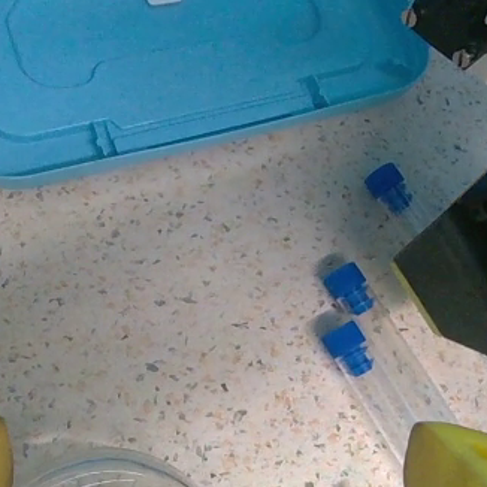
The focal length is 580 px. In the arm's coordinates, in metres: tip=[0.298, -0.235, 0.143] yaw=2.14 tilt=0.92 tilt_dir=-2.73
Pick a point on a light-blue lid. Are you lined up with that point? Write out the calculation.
Light-blue lid: at (94, 26)
Where the gripper would land, going straight down: (139, 479)
Offset right in the image ≈ -0.031 m
Offset up in the image ≈ 0.199 m
Image right, in the arm's axes = (cos(yaw), sin(yaw)) = (cos(2.14), sin(2.14)) = (-0.539, 0.842)
Image up, in the arm's axes = (-sin(yaw), cos(yaw)) = (-0.842, -0.539)
Move = offset right × image right + offset up × image up = -0.031 × (-0.539, 0.842) + 0.199 × (-0.842, -0.539) = (-0.151, -0.133) m
Target = tip + move = (0.298, -0.235) + (-0.151, -0.133) = (0.147, -0.368) m
Distance to move = √((-0.151)² + (-0.133)²) = 0.201 m
Lined up (within 0.02 m)? 0.201 ≥ 0.02, so no
